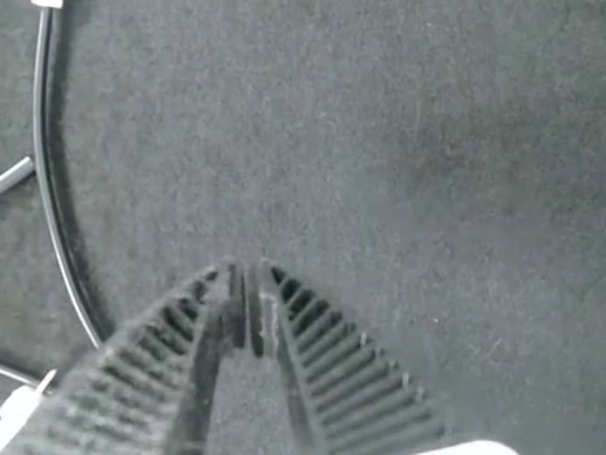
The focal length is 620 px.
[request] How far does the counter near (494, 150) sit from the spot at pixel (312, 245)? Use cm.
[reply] Estimated: 6.1 cm.
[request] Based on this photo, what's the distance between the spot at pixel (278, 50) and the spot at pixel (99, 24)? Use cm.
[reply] It comes to 5.3 cm.
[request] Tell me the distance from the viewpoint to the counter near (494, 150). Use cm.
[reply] Roughly 18.5 cm from the viewpoint.
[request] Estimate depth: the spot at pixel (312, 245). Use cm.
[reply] 18.8 cm, roughly.
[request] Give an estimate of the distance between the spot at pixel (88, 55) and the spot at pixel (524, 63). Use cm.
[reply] Around 12.8 cm, point to point.
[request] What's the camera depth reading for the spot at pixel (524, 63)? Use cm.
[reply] 18.2 cm from the camera.
